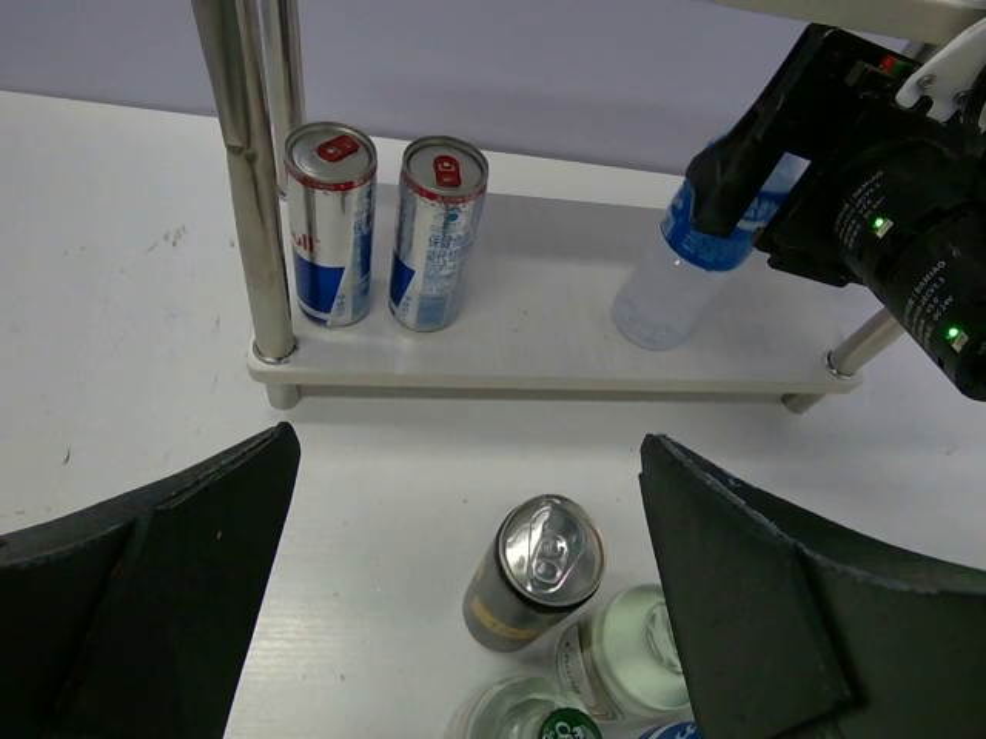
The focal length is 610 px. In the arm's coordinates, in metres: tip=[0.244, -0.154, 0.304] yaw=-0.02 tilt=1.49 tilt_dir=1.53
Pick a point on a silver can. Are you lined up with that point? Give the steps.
Silver can: at (330, 160)
Going straight down, the gripper lands at: (376, 654)
Offset right in the image ≈ -0.067 m
Offset up in the image ≈ 0.219 m
Image right, in the arm's axes = (cos(yaw), sin(yaw)) = (cos(-0.02), sin(-0.02)) = (1.000, -0.020)
Image up, in the arm's axes = (-sin(yaw), cos(yaw)) = (0.020, 1.000)
Move = offset right × image right + offset up × image up = -0.067 × (1.000, -0.020) + 0.219 × (0.020, 1.000) = (-0.063, 0.220) m
New position = tip + move = (0.244, -0.154) + (-0.063, 0.220) = (0.181, 0.066) m
Length of the move = √((-0.063)² + 0.220²) = 0.229 m
Lined up (within 0.02 m)? 0.229 ≥ 0.02, so no
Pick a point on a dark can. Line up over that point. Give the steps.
Dark can: at (543, 565)
Going straight down, the gripper lands at: (376, 654)
Offset right in the image ≈ 0.066 m
Offset up in the image ≈ 0.018 m
Image right, in the arm's axes = (cos(yaw), sin(yaw)) = (cos(-0.02), sin(-0.02)) = (1.000, -0.020)
Image up, in the arm's axes = (-sin(yaw), cos(yaw)) = (0.020, 1.000)
Move = offset right × image right + offset up × image up = 0.066 × (1.000, -0.020) + 0.018 × (0.020, 1.000) = (0.066, 0.017) m
New position = tip + move = (0.244, -0.154) + (0.066, 0.017) = (0.310, -0.137) m
Length of the move = √(0.066² + 0.017²) = 0.068 m
Lined up before moving (within 0.02 m)? 0.068 ≥ 0.02, so no
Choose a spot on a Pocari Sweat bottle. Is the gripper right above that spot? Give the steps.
Pocari Sweat bottle: at (683, 270)
Going straight down, the gripper lands at: (376, 654)
Offset right in the image ≈ 0.170 m
Offset up in the image ≈ 0.225 m
Image right, in the arm's axes = (cos(yaw), sin(yaw)) = (cos(-0.02), sin(-0.02)) = (1.000, -0.020)
Image up, in the arm's axes = (-sin(yaw), cos(yaw)) = (0.020, 1.000)
Move = offset right × image right + offset up × image up = 0.170 × (1.000, -0.020) + 0.225 × (0.020, 1.000) = (0.175, 0.222) m
New position = tip + move = (0.244, -0.154) + (0.175, 0.222) = (0.419, 0.068) m
Length of the move = √(0.175² + 0.222²) = 0.283 m
Lined up (within 0.02 m)? 0.283 ≥ 0.02, so no
